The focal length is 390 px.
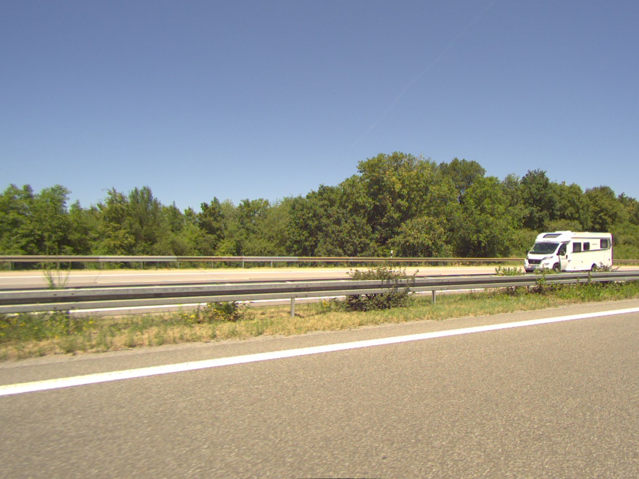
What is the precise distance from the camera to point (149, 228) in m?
59.1

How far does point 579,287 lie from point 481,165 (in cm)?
5231

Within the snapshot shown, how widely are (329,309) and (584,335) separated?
473cm

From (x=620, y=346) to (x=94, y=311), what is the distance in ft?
28.3

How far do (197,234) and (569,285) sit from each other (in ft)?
196

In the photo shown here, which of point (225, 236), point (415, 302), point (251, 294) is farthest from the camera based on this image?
point (225, 236)

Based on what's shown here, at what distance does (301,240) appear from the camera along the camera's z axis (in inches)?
2189

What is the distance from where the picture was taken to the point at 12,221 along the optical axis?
51.5m

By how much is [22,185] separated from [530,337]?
63683 mm

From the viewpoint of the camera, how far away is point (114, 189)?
59864 millimetres

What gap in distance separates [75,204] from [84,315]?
57.0 m

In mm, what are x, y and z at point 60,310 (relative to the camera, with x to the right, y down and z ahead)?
(-3991, 1051, 6327)

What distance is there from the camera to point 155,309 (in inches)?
359

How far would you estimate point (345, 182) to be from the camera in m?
53.9

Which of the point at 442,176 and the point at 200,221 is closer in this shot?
the point at 442,176

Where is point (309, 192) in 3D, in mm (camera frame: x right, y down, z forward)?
(-1433, -7025, 62033)

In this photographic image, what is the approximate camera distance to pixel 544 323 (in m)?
7.40

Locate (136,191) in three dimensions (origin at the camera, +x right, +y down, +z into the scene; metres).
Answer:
(-27.47, -6.95, 61.17)

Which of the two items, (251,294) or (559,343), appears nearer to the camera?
(559,343)

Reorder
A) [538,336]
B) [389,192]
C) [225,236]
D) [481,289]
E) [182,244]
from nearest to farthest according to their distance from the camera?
[538,336] → [481,289] → [389,192] → [182,244] → [225,236]

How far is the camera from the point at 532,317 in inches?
314

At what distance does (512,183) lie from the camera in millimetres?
57856

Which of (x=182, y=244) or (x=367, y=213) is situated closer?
(x=367, y=213)
